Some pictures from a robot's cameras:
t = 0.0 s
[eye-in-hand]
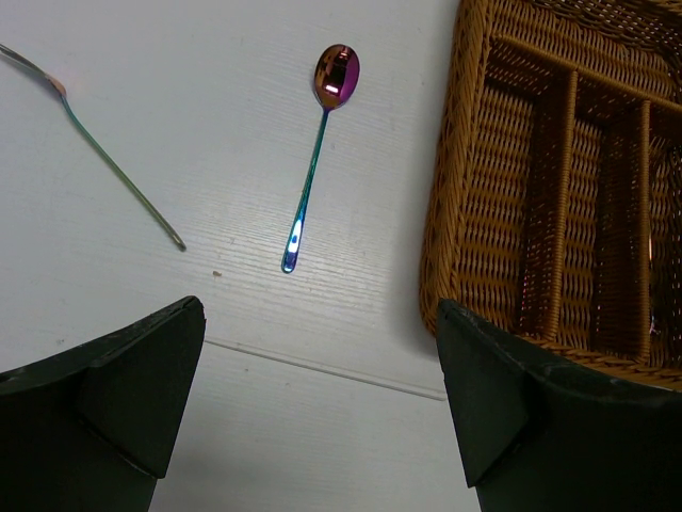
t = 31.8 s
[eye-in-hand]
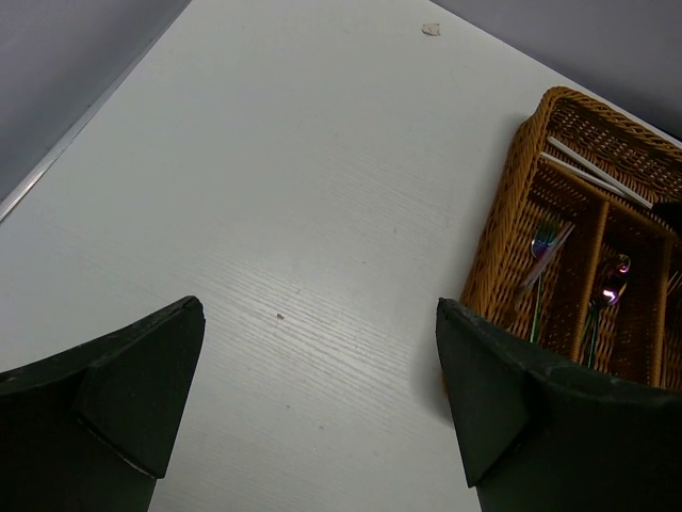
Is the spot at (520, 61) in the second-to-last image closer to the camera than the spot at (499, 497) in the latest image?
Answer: no
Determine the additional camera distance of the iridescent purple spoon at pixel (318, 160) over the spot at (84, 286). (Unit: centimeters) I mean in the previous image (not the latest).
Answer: 6.0
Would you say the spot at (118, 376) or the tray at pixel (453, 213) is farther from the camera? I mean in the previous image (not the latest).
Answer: tray at pixel (453, 213)
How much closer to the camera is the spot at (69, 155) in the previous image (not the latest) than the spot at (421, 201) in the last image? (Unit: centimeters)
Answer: 13.8
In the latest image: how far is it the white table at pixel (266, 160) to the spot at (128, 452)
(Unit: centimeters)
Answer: 37.2
